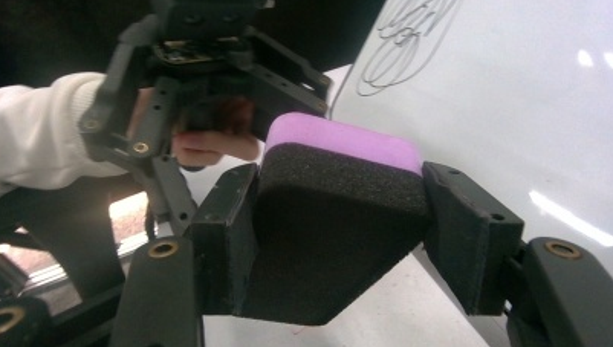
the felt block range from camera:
0.09 m
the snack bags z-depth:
Not in the image
